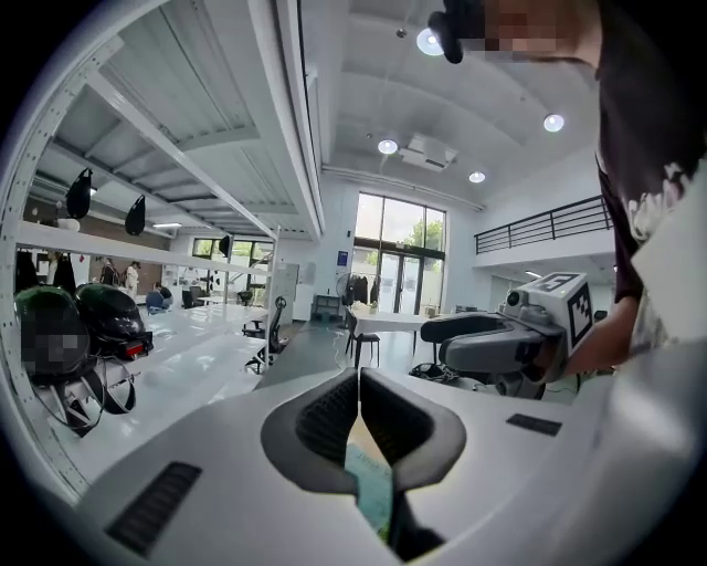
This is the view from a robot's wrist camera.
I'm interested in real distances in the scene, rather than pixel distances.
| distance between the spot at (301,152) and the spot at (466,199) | 6.4 m |
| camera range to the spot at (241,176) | 2.1 m |
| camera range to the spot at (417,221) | 5.9 m |
